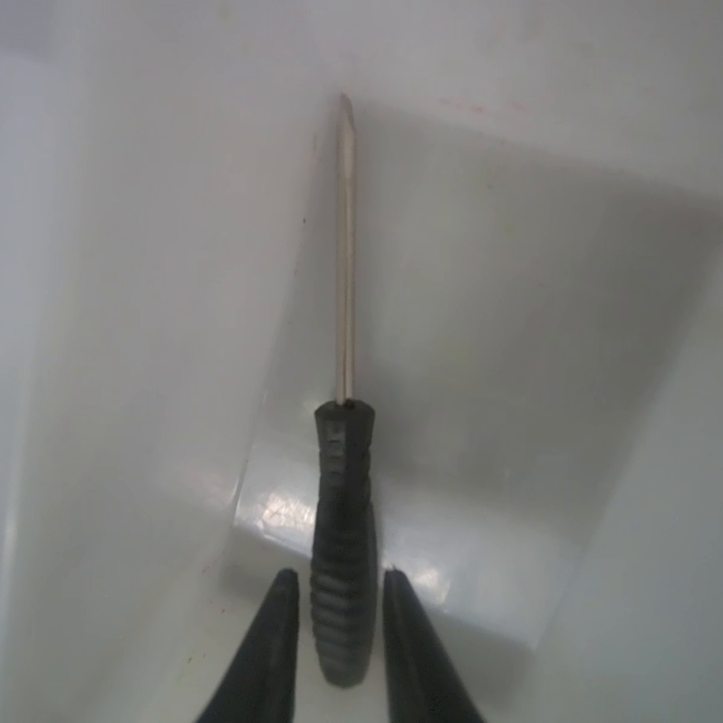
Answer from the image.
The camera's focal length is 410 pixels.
The separation between the fingertips and the screwdriver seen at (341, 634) measures 1.2 cm.
The gap between the jaw tips and the white bin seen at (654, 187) is about 11.2 cm.
